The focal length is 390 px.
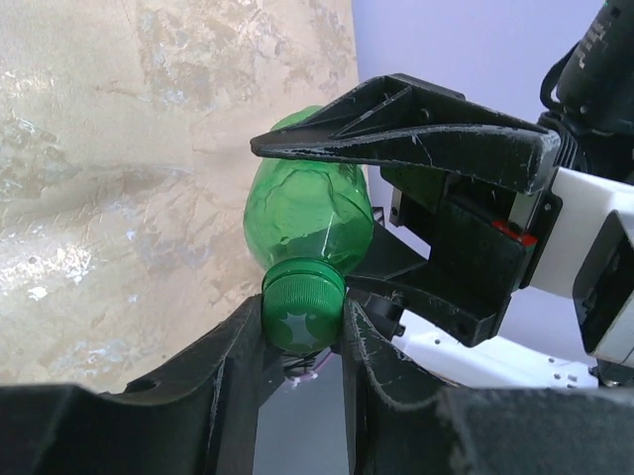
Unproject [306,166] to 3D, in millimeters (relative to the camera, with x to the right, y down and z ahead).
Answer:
(-7, -33, 171)

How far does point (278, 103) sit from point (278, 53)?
0.188 feet

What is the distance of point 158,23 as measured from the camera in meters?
0.322

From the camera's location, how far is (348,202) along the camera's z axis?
0.171 m

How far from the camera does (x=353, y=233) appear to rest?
0.170 meters

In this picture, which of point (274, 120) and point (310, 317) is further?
point (274, 120)

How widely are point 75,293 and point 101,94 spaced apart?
15.0 cm

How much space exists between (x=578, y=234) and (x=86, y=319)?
1.046ft

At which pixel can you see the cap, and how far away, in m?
(303, 303), 0.130 m

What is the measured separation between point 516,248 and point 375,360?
0.360 ft

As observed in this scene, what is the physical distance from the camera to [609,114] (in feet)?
0.613

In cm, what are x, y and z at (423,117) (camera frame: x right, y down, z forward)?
(4.7, -5.8, 18.1)

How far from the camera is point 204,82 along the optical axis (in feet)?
1.205

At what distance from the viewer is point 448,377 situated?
15.32 inches

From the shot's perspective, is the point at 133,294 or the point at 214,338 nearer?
the point at 214,338

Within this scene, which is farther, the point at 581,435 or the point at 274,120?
the point at 274,120

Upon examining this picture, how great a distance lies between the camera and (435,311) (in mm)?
196

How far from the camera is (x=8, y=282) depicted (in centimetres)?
24.7
